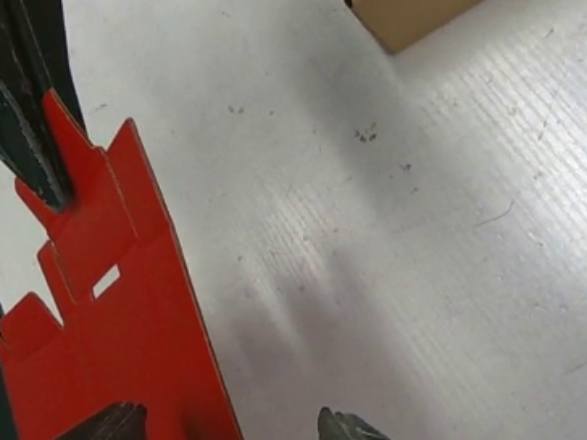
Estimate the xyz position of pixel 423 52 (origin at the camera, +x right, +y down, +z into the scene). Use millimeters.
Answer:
(62, -81, 307)

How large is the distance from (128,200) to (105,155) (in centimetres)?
1.4

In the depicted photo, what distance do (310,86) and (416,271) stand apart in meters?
0.110

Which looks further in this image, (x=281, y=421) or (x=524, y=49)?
(x=281, y=421)

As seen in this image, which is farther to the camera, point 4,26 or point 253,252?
point 253,252

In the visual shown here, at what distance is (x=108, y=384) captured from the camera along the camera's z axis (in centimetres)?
18.3

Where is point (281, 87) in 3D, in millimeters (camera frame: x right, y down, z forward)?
(-7, -71, 338)

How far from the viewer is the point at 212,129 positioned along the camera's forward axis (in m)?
0.355

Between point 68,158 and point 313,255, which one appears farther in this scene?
point 313,255

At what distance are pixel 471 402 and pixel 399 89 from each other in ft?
0.476

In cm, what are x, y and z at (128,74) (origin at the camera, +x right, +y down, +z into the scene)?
(-10.4, -9.2, 38.8)

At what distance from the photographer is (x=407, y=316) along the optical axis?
0.968 feet

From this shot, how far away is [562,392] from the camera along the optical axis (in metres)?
0.265

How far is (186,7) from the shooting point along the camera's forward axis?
1.229 feet

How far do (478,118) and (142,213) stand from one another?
0.622 ft

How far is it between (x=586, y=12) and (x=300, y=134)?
0.457 feet

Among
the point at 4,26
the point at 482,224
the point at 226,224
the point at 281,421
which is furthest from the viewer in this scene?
the point at 226,224

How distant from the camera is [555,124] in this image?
278 mm

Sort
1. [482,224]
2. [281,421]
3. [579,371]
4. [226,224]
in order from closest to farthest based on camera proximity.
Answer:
[579,371] → [482,224] → [281,421] → [226,224]

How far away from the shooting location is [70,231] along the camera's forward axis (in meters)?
0.184

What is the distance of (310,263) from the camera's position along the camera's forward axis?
31.9 cm

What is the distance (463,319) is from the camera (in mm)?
285

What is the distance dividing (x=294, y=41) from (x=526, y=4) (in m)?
0.115
